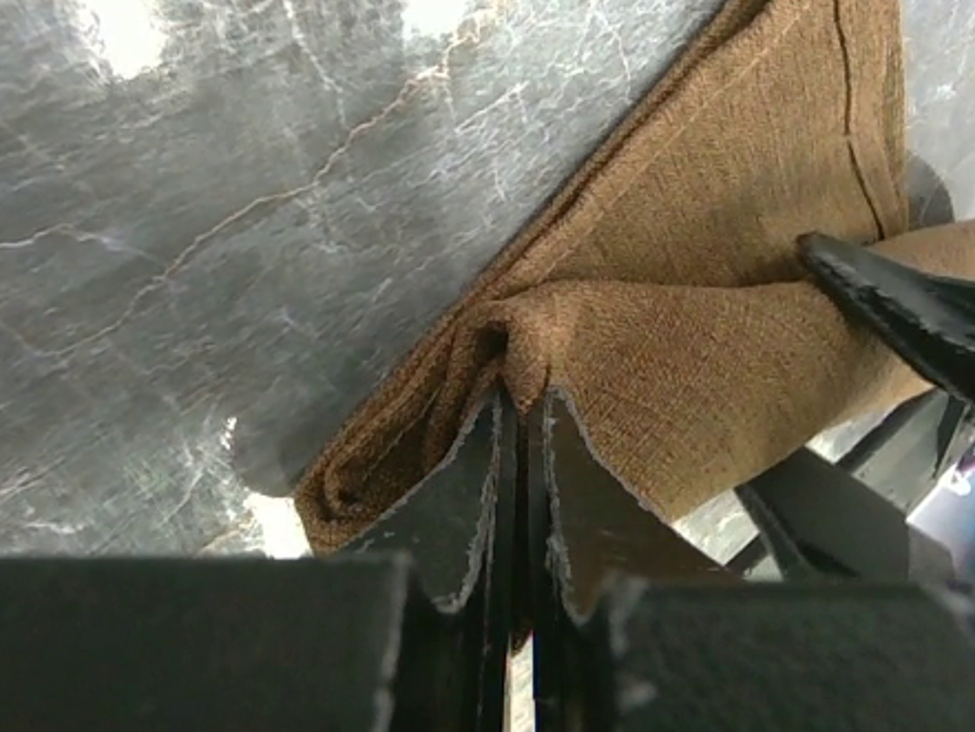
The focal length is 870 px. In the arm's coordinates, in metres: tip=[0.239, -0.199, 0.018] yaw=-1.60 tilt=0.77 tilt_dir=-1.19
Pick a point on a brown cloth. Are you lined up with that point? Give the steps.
Brown cloth: pixel (651, 295)
Where the gripper would land, going straight down: (473, 367)
Offset right in the image ≈ 0.034 m
Offset up in the image ≈ 0.006 m
Image right, in the arm's axes = (cos(yaw), sin(yaw)) = (cos(-1.60), sin(-1.60)) = (-0.029, -1.000)
Image up, in the arm's axes = (-sin(yaw), cos(yaw)) = (1.000, -0.029)
Move = offset right · image right + offset up · image up = 0.034 · (-0.029, -1.000) + 0.006 · (1.000, -0.029) = (0.005, -0.034) m
Target = tip + move = (0.239, -0.199) + (0.005, -0.034) = (0.244, -0.233) m
Distance to move = √(0.005² + (-0.034)²) = 0.034 m
Lined up (within 0.02 m)? 0.034 ≥ 0.02, so no
